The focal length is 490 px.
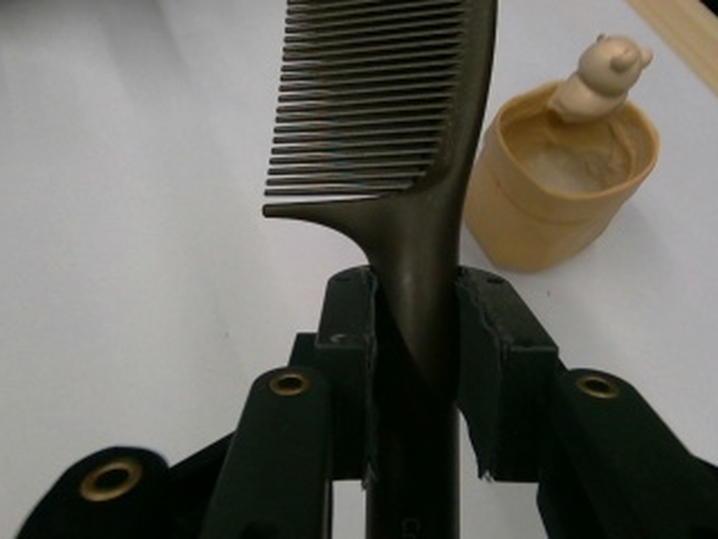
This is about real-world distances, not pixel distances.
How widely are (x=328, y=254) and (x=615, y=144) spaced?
15.7cm

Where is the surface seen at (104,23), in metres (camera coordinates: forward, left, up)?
(0.340, 0.178, 0.172)

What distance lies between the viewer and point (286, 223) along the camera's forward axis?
279 millimetres

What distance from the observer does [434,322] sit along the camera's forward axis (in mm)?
89

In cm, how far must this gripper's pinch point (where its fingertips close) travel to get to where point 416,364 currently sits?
2.7

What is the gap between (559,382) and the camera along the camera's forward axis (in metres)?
0.067

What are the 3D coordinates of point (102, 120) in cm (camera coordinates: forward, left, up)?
(30.5, 16.0, 9.3)

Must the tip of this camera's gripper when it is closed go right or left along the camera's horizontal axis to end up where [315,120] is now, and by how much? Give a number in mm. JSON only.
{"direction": "left", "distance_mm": 19}

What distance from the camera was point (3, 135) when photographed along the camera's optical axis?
296 mm

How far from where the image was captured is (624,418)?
6.0 cm

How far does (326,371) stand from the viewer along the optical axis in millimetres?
72

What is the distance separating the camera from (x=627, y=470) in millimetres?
51

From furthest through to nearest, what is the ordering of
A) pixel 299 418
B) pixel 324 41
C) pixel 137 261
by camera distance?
pixel 137 261, pixel 324 41, pixel 299 418

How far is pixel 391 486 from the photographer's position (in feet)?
0.273

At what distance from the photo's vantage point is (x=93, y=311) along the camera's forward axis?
0.252 meters

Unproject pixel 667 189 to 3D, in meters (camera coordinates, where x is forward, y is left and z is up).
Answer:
(0.304, -0.195, 0.050)

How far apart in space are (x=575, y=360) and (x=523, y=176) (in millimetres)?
108

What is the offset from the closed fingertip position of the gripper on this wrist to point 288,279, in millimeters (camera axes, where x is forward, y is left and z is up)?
(152, 48, 1)

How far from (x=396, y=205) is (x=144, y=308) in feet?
0.666

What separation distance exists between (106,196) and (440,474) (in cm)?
26.6

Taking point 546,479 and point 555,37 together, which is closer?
point 546,479

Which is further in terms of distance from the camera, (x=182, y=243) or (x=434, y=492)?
(x=182, y=243)

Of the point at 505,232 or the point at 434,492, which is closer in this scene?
the point at 434,492

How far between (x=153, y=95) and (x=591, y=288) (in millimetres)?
294

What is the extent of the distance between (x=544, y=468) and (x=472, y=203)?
0.203m

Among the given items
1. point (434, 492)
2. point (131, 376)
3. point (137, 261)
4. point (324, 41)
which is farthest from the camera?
point (137, 261)

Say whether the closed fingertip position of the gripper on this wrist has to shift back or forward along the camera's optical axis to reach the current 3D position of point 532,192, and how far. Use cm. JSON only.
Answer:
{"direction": "forward", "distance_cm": 9.7}
